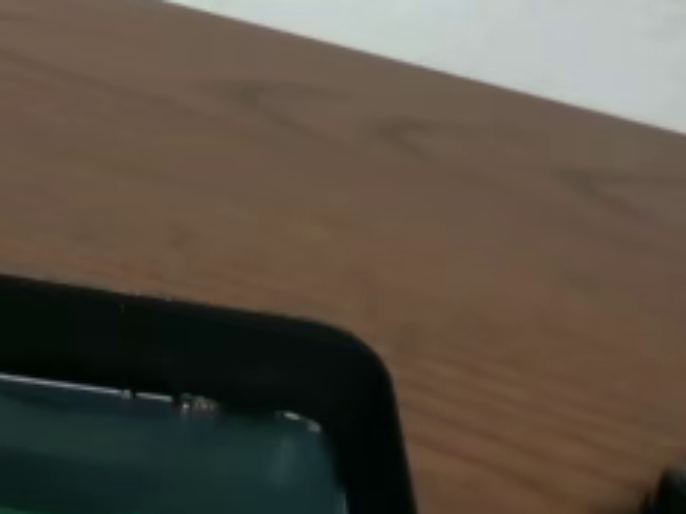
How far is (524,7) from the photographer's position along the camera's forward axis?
1.960 ft

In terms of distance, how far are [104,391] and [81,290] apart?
40 millimetres

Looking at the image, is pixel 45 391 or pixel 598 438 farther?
pixel 598 438

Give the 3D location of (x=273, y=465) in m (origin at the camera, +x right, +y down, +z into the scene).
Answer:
(-0.023, 0.067, 0.318)

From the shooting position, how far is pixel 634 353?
43.3cm

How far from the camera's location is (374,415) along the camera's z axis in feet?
1.02

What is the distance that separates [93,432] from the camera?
30.7 cm

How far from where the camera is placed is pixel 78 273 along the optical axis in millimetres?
371

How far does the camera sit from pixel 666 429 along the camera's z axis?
396mm

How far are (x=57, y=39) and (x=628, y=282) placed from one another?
12.93 inches

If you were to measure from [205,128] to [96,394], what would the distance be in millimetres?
203

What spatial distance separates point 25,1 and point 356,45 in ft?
0.68

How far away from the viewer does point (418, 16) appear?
0.60 m

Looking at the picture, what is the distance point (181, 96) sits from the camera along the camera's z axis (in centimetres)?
50.6

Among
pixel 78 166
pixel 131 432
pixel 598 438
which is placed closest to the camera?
pixel 131 432

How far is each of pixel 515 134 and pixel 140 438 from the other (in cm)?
34.2

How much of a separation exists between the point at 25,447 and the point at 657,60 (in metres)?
0.47

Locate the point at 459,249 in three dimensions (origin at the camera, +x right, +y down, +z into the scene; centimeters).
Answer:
(5.4, -0.4, 46.0)

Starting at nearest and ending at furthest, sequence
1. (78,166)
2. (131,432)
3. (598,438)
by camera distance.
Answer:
(131,432) → (598,438) → (78,166)

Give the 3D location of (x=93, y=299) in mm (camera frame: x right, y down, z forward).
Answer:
(-79, 13, 300)

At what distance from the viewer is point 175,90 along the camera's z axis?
51.1cm

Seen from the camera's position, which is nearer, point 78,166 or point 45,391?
point 45,391
